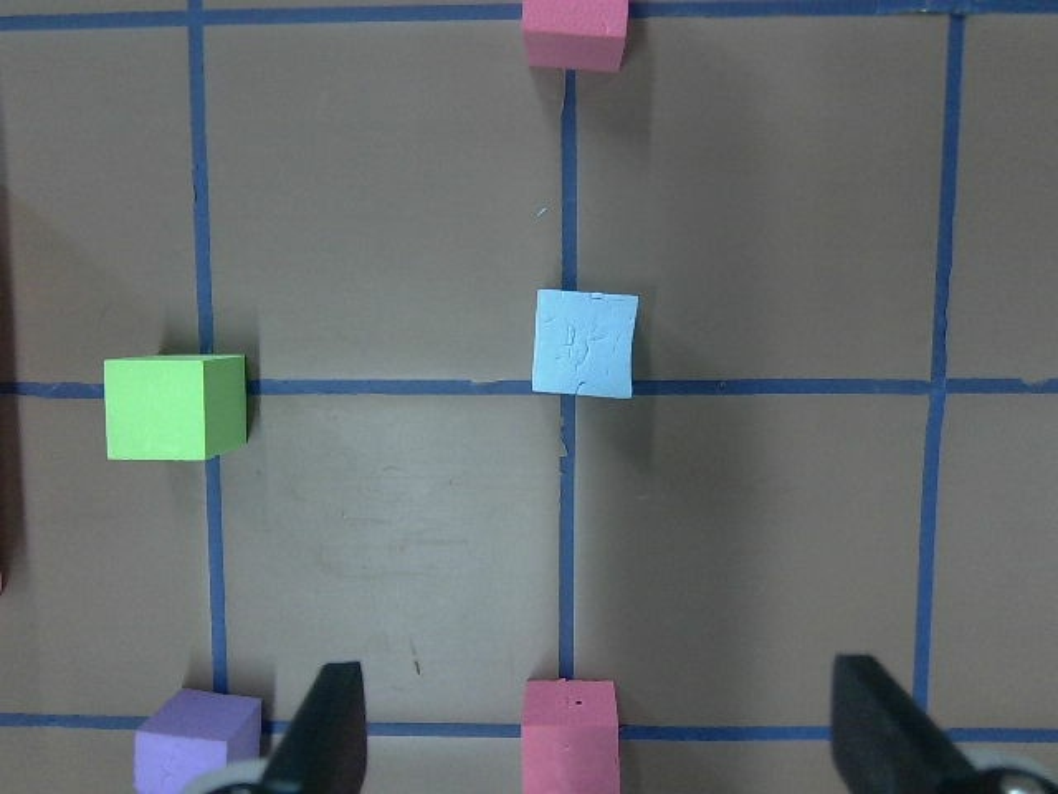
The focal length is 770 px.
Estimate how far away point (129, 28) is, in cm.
48.5
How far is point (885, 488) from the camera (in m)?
0.51
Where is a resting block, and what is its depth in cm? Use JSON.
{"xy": [174, 406], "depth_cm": 44.9}
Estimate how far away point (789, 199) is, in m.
0.49
